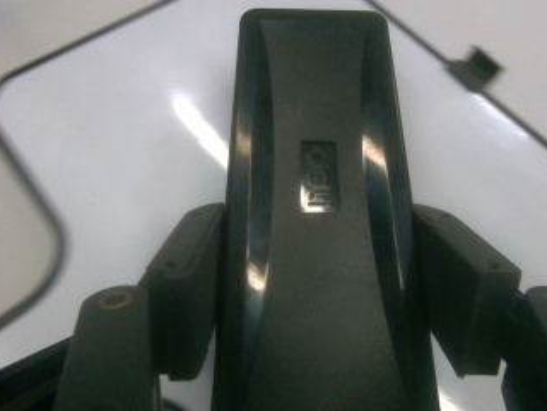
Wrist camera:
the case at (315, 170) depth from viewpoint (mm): 88
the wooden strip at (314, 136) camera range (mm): Not in frame.
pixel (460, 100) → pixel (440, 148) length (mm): 28
